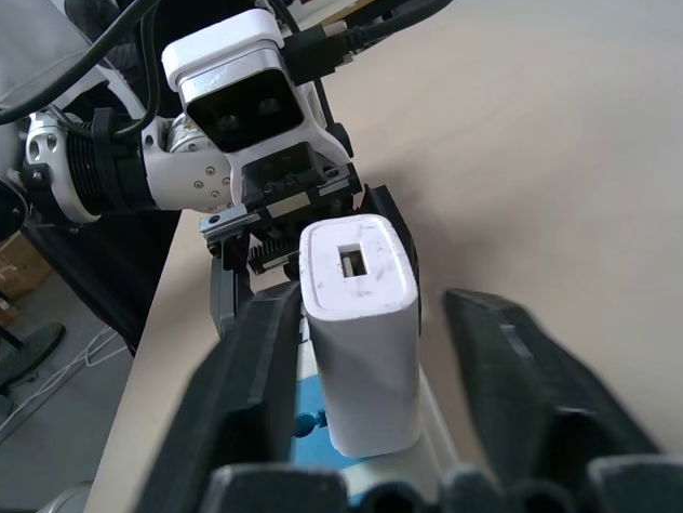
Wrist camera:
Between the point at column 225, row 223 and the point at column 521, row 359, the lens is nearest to the point at column 521, row 359.
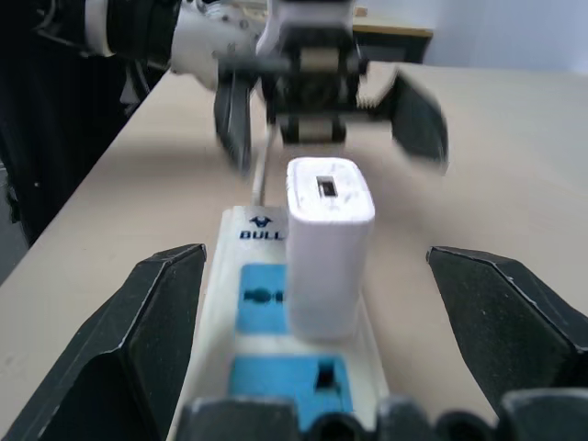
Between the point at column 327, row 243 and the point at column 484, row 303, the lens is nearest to the point at column 484, row 303.
